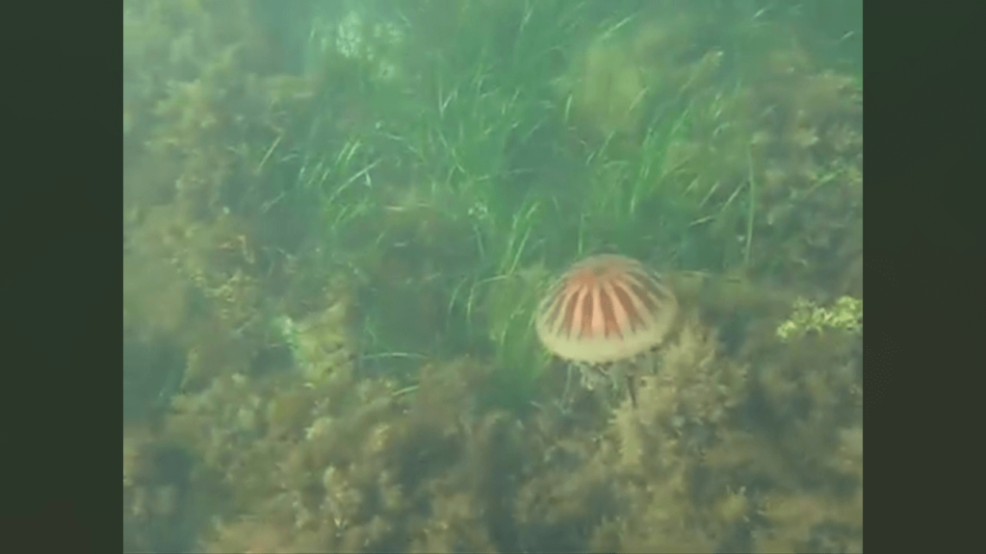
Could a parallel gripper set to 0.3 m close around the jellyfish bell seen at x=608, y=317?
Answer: Yep
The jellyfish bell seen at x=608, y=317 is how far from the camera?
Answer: 1.55 m
